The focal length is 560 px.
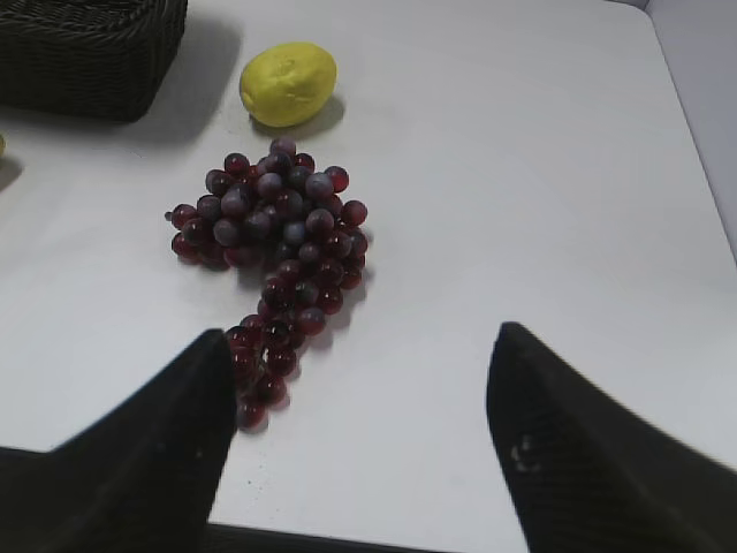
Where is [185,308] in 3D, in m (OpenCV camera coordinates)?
(-0.124, 0.035, 0.379)

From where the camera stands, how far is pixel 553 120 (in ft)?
1.73

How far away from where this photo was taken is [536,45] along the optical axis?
59.5 centimetres

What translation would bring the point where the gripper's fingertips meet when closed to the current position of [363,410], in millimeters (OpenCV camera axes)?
(-4, 70, 225)

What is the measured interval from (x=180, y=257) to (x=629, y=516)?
1.241 ft

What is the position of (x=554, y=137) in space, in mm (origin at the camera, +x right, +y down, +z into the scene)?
(166, -107, 513)

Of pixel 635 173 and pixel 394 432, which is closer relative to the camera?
pixel 394 432

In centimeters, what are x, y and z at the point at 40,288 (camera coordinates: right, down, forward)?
(-22.0, 2.2, 38.0)

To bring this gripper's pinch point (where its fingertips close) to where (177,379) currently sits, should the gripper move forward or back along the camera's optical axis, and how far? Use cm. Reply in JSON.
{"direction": "back", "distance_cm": 2.6}

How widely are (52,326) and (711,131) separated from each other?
55.9cm

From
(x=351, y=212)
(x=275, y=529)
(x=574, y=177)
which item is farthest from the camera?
(x=574, y=177)

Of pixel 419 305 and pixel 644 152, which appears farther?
pixel 644 152

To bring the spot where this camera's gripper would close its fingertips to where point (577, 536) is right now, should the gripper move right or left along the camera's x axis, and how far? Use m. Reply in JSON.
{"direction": "right", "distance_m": 0.030}

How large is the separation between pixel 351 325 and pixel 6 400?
0.689 feet

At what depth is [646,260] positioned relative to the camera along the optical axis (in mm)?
438

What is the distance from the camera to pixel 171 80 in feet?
1.68

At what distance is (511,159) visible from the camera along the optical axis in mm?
491

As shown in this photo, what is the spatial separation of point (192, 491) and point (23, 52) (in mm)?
416

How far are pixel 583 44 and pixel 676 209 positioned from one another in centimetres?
22.8

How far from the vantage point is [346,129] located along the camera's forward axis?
0.50 metres

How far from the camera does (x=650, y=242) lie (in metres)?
0.45

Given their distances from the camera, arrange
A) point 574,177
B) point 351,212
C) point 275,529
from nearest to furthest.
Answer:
1. point 275,529
2. point 351,212
3. point 574,177

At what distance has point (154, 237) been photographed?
41.1 cm

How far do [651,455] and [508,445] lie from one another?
0.128ft

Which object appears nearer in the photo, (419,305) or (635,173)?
(419,305)

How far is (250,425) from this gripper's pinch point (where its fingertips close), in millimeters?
228

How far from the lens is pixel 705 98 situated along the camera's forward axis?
0.53 m
